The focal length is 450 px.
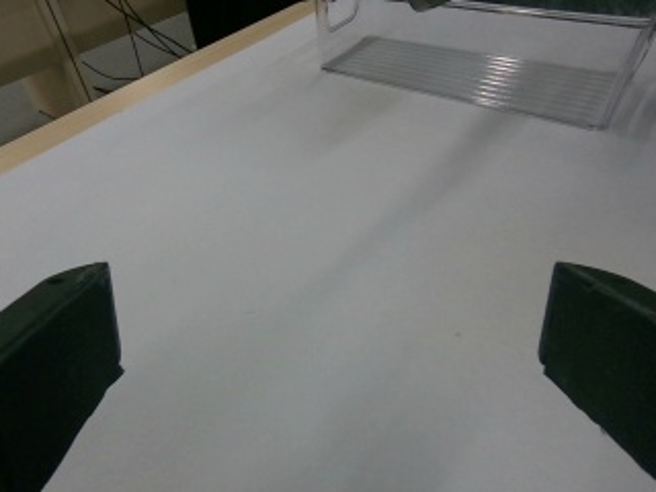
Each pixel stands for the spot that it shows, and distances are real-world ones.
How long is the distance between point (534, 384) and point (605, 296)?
0.418 ft

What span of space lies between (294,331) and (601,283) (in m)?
0.153

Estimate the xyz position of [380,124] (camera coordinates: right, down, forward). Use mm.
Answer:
(41, -98, 360)

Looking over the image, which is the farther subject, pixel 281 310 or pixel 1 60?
pixel 1 60

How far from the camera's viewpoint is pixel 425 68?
1.278 ft

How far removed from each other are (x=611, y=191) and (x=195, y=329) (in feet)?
0.854

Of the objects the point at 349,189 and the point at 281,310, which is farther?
the point at 349,189

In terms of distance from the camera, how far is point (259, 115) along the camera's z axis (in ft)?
1.256

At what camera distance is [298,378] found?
0.199 meters

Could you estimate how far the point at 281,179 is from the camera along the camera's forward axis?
31.1 centimetres

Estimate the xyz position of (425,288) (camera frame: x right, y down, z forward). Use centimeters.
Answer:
(5.0, 2.2, 23.5)

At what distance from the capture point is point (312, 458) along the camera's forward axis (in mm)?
174

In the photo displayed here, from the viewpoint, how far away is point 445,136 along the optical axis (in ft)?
1.120

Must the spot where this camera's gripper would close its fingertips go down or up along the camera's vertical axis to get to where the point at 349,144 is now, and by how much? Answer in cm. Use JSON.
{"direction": "up", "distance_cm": 8.4}

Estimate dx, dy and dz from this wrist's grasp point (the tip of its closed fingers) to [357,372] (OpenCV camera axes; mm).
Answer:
(12, 50, 88)

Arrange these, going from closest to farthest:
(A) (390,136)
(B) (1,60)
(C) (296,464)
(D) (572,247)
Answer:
1. (C) (296,464)
2. (D) (572,247)
3. (A) (390,136)
4. (B) (1,60)

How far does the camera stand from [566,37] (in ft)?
1.060

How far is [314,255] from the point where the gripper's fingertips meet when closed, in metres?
0.143

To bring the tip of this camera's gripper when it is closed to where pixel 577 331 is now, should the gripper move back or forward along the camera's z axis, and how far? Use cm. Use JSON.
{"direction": "back", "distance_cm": 2.3}

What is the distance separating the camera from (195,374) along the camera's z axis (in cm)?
20.2

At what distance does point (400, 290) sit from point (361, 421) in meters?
0.075

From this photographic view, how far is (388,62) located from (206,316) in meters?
0.294

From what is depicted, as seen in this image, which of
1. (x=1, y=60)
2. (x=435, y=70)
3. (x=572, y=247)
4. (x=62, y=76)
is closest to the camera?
(x=572, y=247)

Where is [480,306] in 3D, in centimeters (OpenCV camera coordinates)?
(7.5, 3.0, 22.6)

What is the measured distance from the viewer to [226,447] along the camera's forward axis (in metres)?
0.177

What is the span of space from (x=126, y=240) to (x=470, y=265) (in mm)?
206

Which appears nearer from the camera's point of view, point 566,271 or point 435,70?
point 566,271
